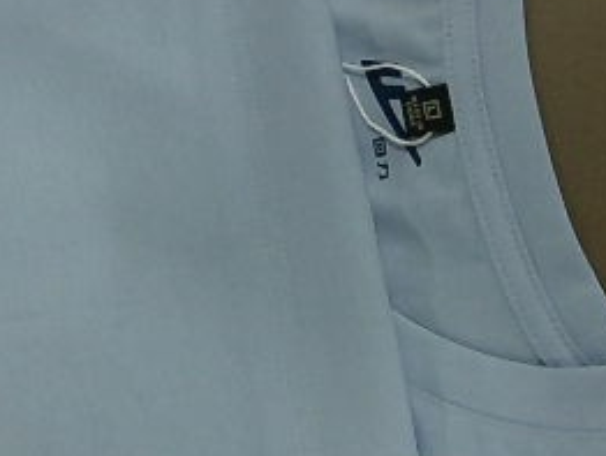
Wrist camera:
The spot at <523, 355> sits 12 in from the camera.
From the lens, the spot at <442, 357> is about 13 in away.
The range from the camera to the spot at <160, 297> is 14 in.
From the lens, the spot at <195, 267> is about 14 in away.
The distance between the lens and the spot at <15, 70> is 15 in.
